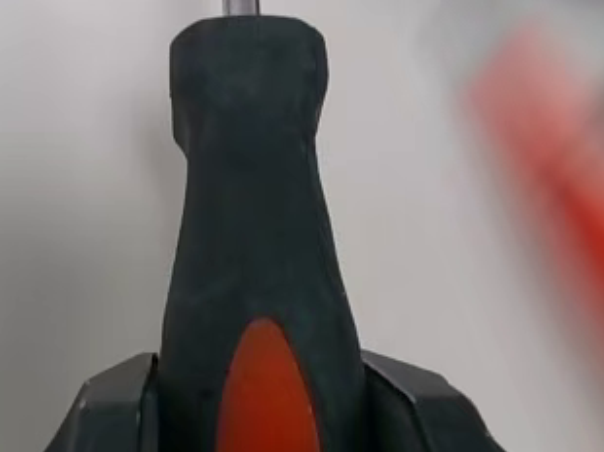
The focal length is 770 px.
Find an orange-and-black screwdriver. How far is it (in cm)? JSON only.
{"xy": [265, 435], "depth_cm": 7.6}
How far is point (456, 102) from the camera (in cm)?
13.4
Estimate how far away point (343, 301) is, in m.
0.086
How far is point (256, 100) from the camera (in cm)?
9.5
